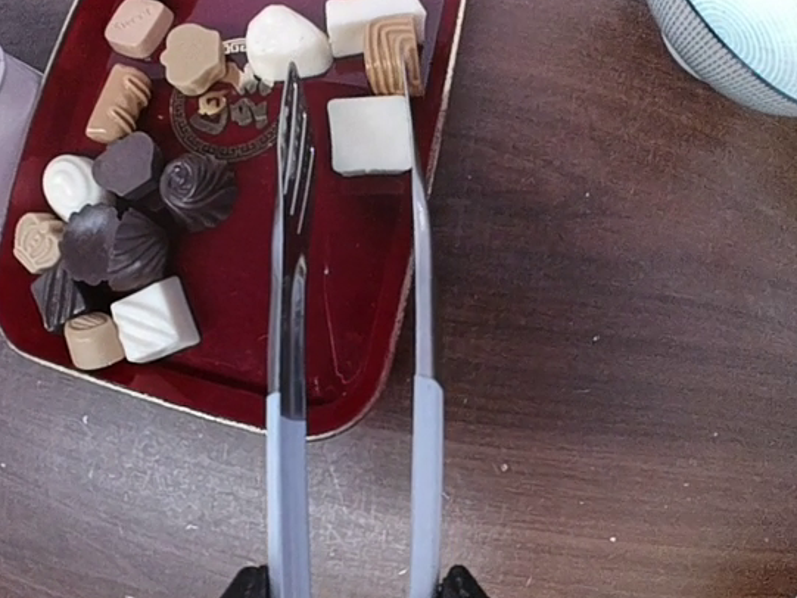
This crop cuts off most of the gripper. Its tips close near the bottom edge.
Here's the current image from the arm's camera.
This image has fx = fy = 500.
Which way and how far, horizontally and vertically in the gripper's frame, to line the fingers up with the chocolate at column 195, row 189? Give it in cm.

5.5 to the left and 6.3 up

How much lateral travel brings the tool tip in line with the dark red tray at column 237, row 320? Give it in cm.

4.2 to the left

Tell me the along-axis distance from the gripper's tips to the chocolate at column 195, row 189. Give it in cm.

10.8

